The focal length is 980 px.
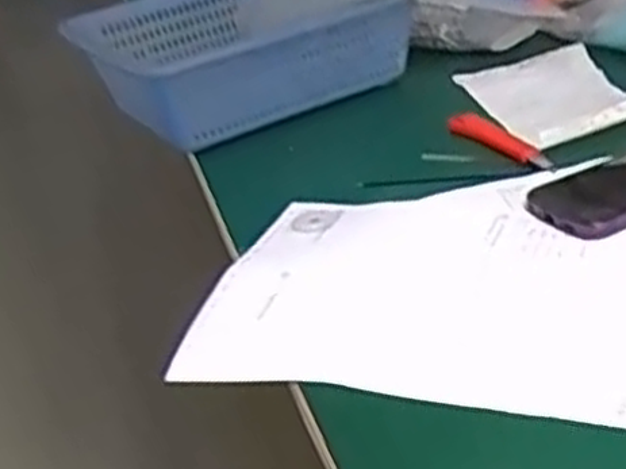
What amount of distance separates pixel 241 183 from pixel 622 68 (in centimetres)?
38.5

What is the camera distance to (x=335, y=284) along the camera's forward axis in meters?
0.670

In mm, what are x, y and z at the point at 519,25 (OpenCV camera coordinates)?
(227, -228, 1062)

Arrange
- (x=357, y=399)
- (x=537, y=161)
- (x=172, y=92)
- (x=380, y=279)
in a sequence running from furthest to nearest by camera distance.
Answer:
(x=172, y=92), (x=537, y=161), (x=380, y=279), (x=357, y=399)

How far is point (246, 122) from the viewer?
3.006ft

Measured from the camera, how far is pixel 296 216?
760 mm

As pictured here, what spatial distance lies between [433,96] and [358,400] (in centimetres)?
52.9

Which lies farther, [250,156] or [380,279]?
[250,156]

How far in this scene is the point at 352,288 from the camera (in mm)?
662

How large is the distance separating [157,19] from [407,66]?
0.855 ft

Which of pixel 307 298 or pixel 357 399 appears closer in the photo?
pixel 357 399

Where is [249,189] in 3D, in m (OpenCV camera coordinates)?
(-0.061, -0.043, 0.981)

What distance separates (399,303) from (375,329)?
23 millimetres

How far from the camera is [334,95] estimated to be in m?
0.951

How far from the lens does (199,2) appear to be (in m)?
1.046

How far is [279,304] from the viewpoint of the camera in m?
0.658

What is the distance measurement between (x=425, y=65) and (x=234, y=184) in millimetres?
240

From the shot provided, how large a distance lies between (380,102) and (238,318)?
0.390m

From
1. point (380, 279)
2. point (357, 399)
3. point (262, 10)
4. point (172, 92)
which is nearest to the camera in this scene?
point (357, 399)

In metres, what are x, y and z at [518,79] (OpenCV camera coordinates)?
(0.207, -0.155, 0.972)

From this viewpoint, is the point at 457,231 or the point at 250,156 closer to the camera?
the point at 457,231

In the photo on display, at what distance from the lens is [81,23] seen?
994 millimetres

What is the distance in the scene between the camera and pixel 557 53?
983mm
